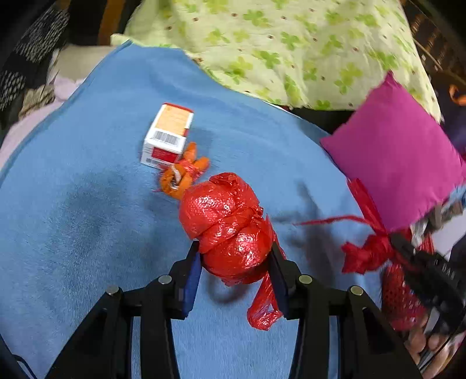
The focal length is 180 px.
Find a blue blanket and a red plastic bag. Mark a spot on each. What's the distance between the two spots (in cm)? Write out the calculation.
Blue blanket: at (84, 224), depth ~ 15.4 cm
Red plastic bag: at (220, 212), depth ~ 11.8 cm
Offset across the image ~ 16.5 cm
Depth offset = 15.4 - 11.8 = 3.6 cm
Straight-line distance = sqrt(offset across the image**2 + depth offset**2) = sqrt(16.5**2 + 3.6**2) = 16.9 cm
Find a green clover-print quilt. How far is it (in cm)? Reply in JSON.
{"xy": [338, 66], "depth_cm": 48.4}
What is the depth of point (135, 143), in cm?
24.5
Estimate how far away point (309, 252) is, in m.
0.246
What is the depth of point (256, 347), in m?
0.148
